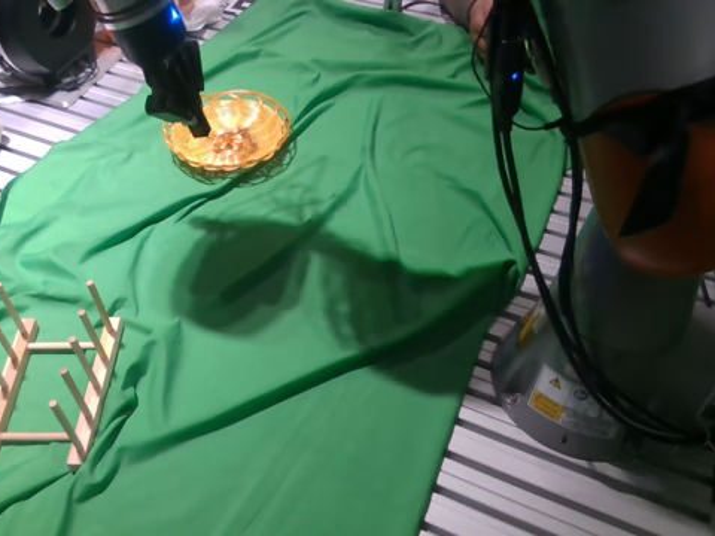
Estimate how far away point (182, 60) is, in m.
0.78
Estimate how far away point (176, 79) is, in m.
0.77
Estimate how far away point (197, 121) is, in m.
0.82
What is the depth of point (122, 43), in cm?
72.6
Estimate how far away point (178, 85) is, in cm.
77.4
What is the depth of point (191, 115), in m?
0.81
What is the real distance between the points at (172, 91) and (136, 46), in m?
0.07
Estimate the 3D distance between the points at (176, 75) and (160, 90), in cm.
2.7
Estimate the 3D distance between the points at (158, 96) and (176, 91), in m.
0.03
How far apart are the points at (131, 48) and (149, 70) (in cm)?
3.0
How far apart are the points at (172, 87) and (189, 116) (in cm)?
4.3
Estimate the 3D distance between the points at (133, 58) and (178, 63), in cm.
5.9
